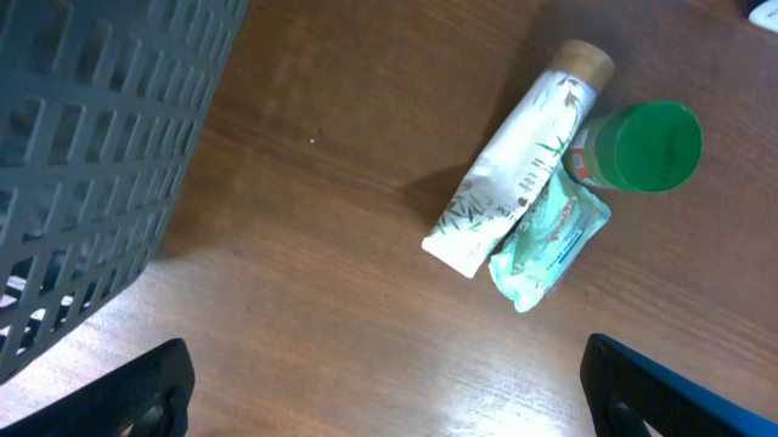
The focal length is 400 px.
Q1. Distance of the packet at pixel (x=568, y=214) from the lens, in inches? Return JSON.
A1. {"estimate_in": 12.8}

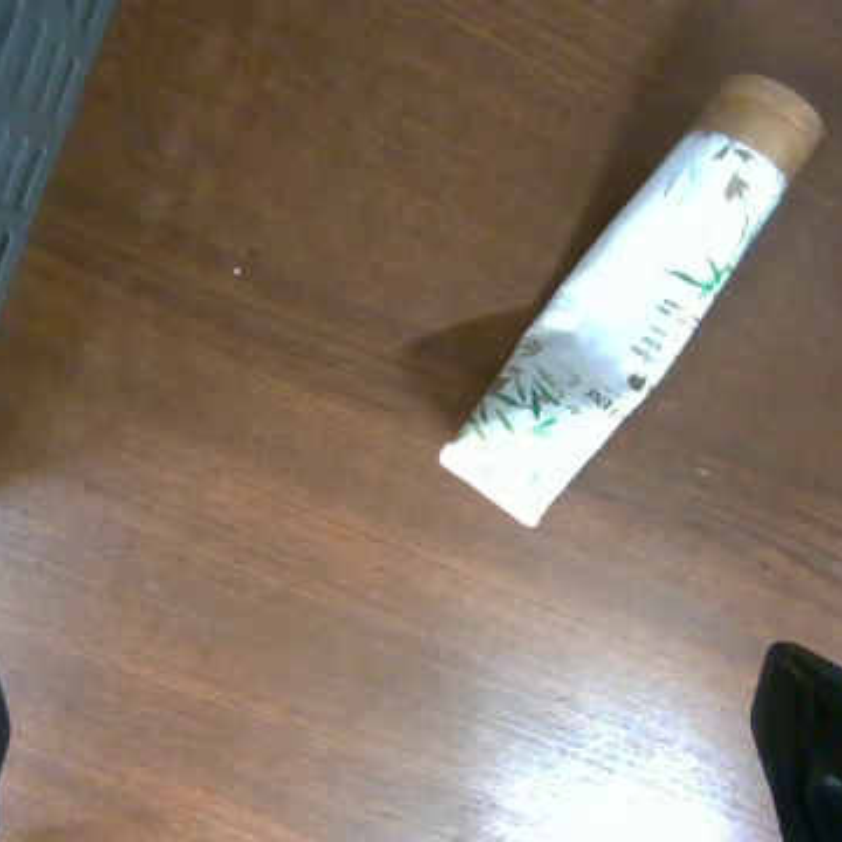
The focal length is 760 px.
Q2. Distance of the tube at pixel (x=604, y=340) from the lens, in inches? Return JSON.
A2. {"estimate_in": 13.2}

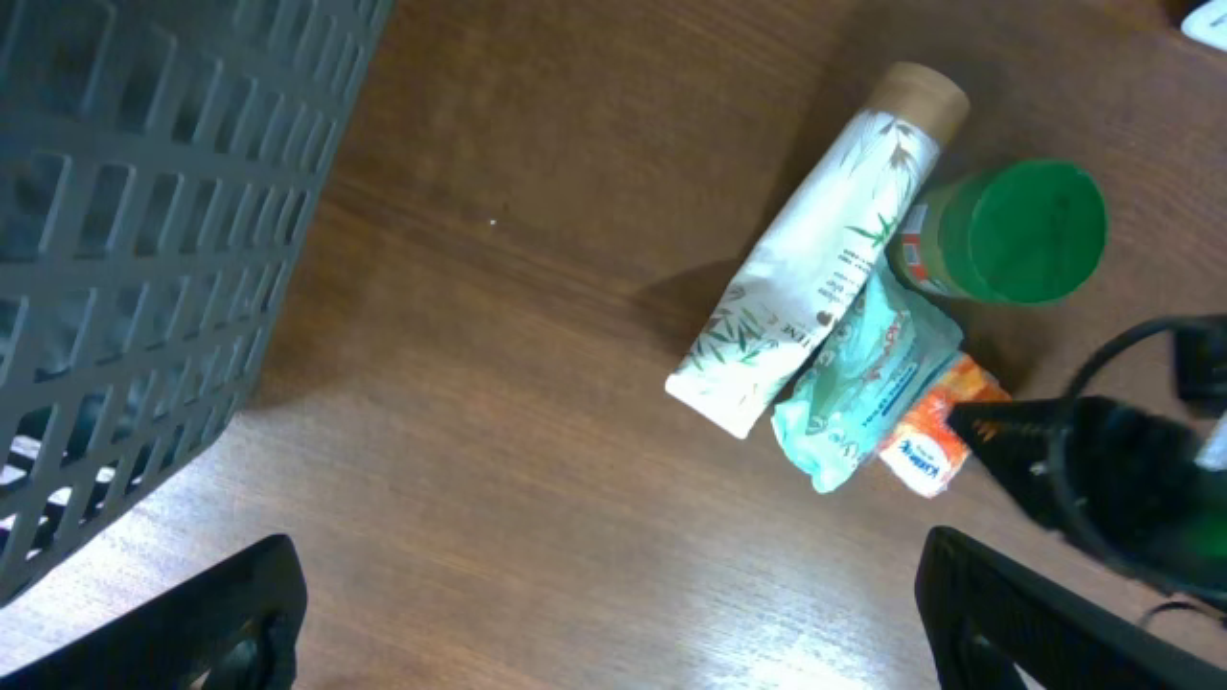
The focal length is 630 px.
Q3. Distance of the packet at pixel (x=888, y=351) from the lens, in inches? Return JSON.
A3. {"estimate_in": 12.7}

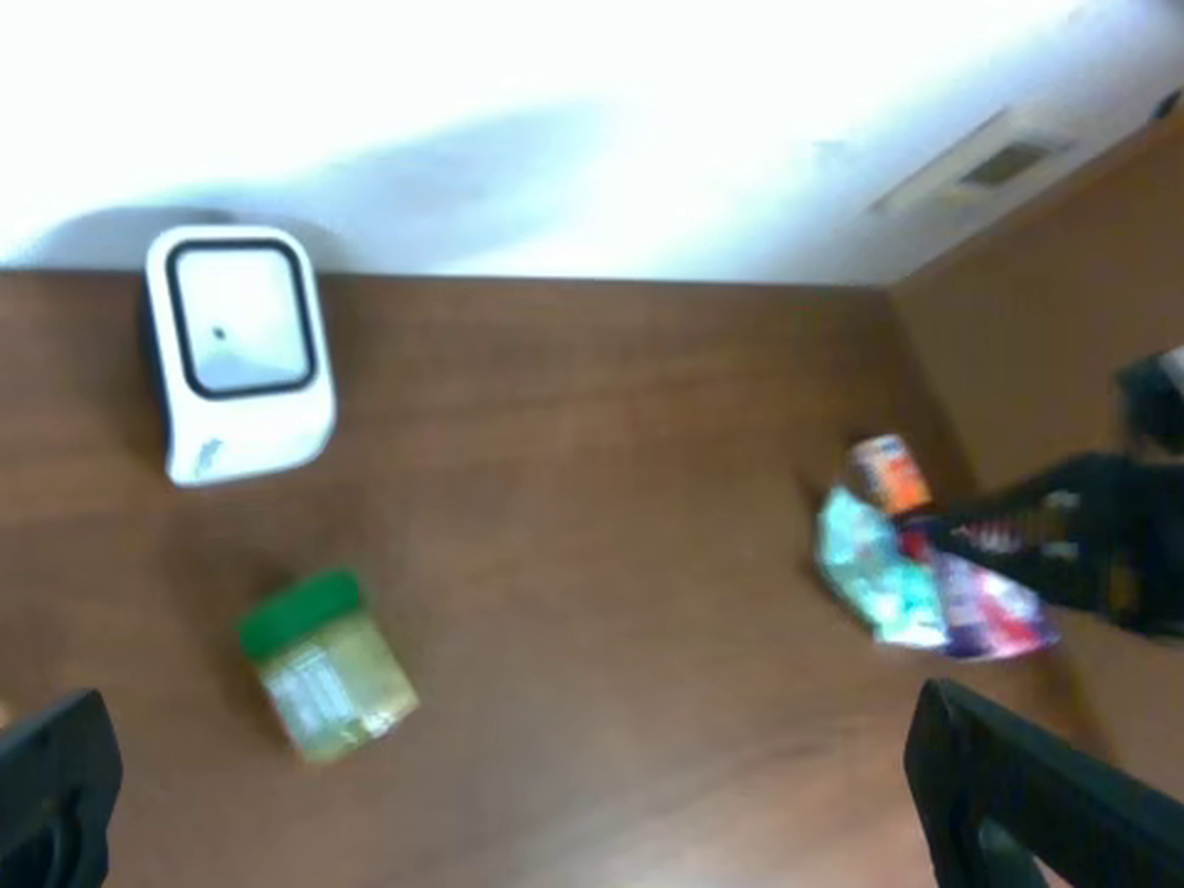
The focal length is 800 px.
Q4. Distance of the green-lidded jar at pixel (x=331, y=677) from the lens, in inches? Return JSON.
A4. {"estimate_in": 15.2}

